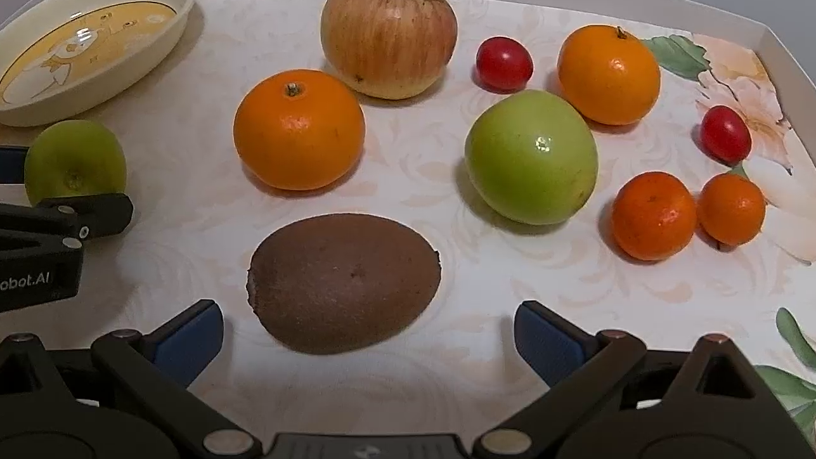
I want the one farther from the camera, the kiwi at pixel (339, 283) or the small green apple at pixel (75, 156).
The small green apple
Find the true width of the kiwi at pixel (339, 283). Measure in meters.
0.046 meters
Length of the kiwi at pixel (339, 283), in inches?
2.6 inches
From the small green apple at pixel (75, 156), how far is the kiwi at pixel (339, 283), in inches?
5.1 inches
